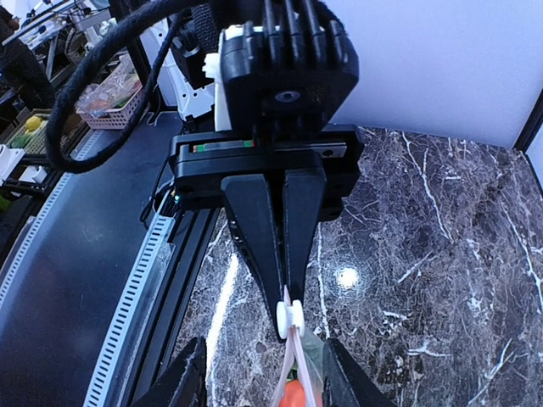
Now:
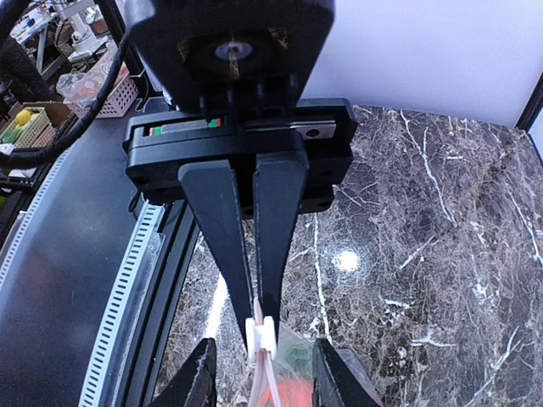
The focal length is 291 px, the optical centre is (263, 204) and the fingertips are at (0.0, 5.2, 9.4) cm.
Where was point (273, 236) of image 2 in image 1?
[299, 237]
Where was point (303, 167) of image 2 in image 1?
[322, 180]
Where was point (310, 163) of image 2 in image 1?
[327, 177]
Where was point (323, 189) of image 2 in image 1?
[334, 200]
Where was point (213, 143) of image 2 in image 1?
[249, 160]
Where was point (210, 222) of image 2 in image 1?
[248, 224]
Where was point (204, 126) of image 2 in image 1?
[241, 146]
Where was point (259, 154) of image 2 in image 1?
[287, 170]
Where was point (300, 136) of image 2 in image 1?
[319, 155]
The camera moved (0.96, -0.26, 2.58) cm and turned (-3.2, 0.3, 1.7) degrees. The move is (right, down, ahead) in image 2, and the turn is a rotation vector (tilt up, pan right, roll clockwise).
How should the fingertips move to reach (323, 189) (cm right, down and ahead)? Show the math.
In image 1: (334, 200)
Lens distortion: small
Without the rotation = (334, 200) rotated by (3.2, -0.3, -1.7) degrees = (332, 182)
Shift in x = 332 - 323 = 9 px, too small to triangulate
Depth: about 15.1 cm
Right of the camera = (x - centre x) * depth / focal length = (323 - 263) * 15.1 / 291 = 3.1 cm
Down from the camera = (y - centre y) * depth / focal length = (189 - 204) * 15.1 / 291 = -0.8 cm
From the fingertips = (right, down, depth) - fingertips = (3.1, -0.8, 15.1) - (0.0, 5.2, 9.4) = (3.1, -6.0, 5.7) cm
Is that point where the fingertips would close? no
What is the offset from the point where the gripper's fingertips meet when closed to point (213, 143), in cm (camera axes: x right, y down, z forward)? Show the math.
In image 1: (249, 160)
Lens distortion: small
Without the rotation = (249, 160) rotated by (3.2, -0.3, -1.7) degrees = (246, 144)
Shift in x = 246 - 213 = 33 px
Pixels from centre = 246 - 263 = -17 px
Depth = (focal length * move right - pixels from centre * move ahead) / shift = (291 * 0.96 - (-17) * 2.58) / 33 = (279.36 - (-43.86)) / 33 = 323.22 / 33 = 9.8 cm
Right of the camera = (x - centre x) * depth / focal length = (213 - 263) * 9.8 / 291 = -1.7 cm
Down from the camera = (y - centre y) * depth / focal length = (143 - 204) * 9.8 / 291 = -2.1 cm
From the fingertips = (right, down, depth) - fingertips = (-1.7, -2.1, 9.8) - (0.0, 5.2, 9.4) = (-1.7, -7.3, 0.4) cm
Is that point where the fingertips would close? no
